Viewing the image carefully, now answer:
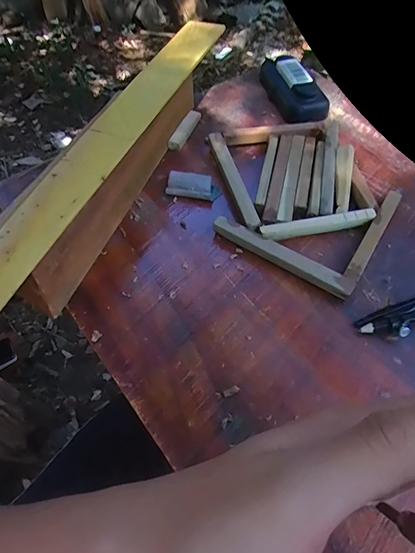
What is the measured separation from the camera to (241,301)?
289 millimetres

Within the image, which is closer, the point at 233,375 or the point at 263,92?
the point at 233,375

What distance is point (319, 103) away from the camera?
16.36 inches

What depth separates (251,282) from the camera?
0.298 m

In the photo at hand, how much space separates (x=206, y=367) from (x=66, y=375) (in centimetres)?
104.9

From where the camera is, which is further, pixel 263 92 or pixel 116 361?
pixel 263 92

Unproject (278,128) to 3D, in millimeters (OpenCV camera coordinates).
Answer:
(74, -154, 390)

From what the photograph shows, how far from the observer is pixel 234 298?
290mm

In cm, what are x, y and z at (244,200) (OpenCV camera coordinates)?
(3.2, -6.7, 33.1)

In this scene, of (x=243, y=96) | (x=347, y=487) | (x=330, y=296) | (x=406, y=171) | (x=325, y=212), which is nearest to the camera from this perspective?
(x=347, y=487)

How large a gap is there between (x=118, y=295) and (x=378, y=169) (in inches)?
11.21

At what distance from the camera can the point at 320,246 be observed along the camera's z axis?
32.0 cm

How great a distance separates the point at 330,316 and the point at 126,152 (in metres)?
0.202

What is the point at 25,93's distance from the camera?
2.281 m

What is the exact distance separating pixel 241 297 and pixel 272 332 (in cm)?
3.7

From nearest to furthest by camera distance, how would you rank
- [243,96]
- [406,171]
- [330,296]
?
[330,296], [406,171], [243,96]

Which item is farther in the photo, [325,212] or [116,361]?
[325,212]

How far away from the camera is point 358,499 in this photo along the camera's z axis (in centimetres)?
11.4

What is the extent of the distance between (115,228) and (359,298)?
0.687 feet

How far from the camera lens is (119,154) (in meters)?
0.288

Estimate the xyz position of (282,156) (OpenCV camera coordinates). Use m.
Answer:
(0.074, -0.119, 0.372)

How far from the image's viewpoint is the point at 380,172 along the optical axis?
14.89 inches

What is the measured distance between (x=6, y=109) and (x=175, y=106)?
2.202 metres
